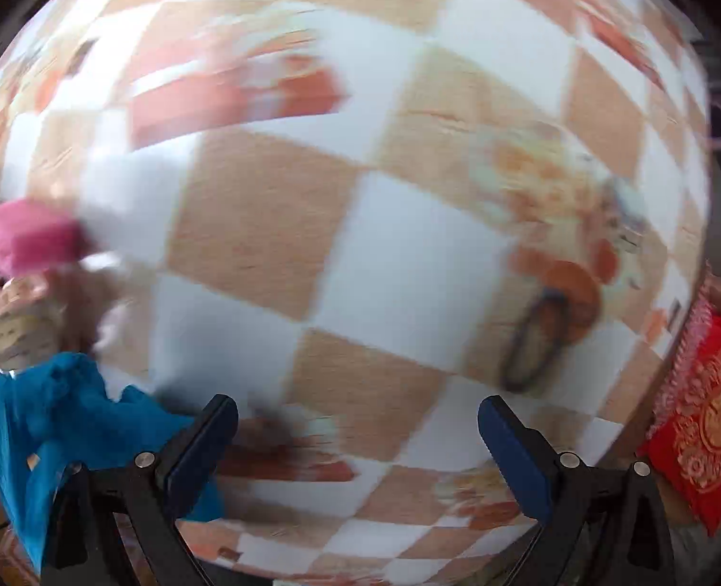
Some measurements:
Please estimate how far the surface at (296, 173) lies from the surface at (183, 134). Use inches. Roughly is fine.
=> About 2 in.
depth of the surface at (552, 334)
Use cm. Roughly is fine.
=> It's about 12 cm away.
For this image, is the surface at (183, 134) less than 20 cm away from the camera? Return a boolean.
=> true
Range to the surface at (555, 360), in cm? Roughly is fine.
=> The camera is 13 cm from the surface at (555, 360).
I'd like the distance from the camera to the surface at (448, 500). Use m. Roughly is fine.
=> Approximately 0.15 m.
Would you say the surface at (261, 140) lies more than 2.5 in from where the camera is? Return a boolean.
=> true
